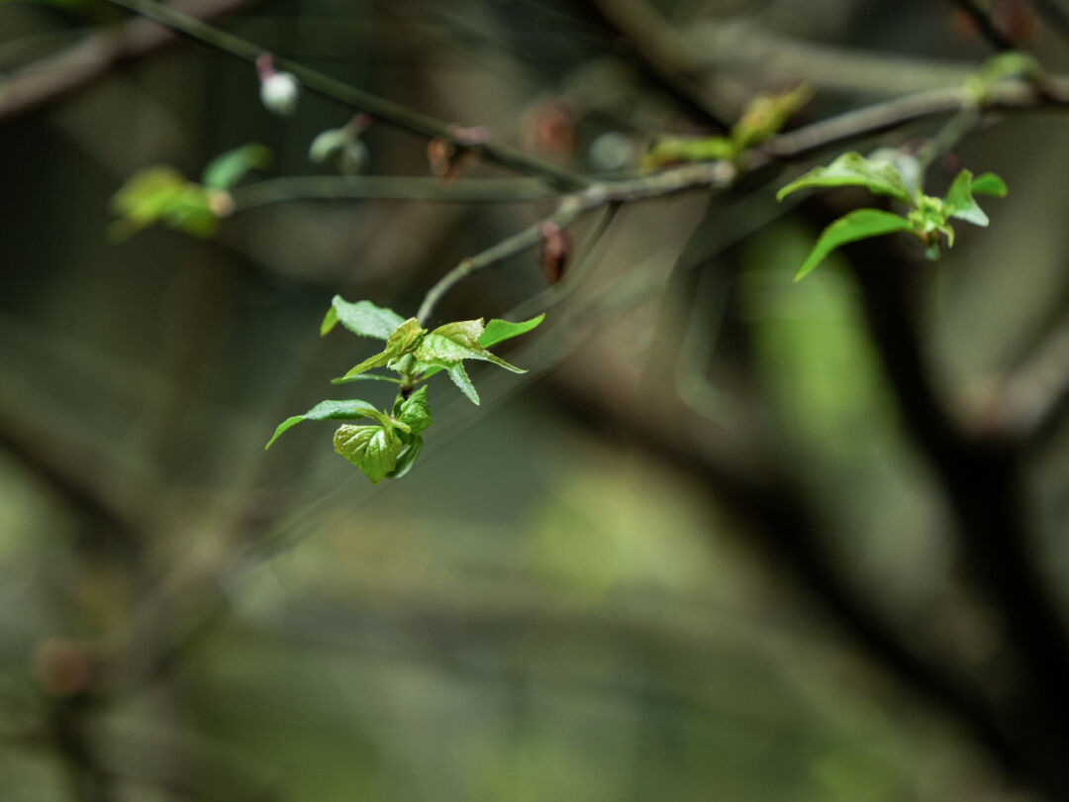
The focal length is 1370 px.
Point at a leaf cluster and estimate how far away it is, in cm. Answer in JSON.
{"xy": [412, 369], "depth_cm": 26.9}
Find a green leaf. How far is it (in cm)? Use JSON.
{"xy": [854, 176], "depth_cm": 28.4}
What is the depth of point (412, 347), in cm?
26.9
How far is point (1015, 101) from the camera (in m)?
0.39
